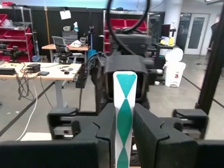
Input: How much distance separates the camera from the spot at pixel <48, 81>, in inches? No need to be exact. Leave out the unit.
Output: 147
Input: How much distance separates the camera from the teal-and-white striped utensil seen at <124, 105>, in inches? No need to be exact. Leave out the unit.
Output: 4
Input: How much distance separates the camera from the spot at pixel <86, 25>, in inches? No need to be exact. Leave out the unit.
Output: 178
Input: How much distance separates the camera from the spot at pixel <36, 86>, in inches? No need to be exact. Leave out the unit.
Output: 134
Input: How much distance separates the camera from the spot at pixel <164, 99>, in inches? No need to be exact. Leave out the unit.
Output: 125
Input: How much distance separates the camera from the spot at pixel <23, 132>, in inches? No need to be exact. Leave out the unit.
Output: 81
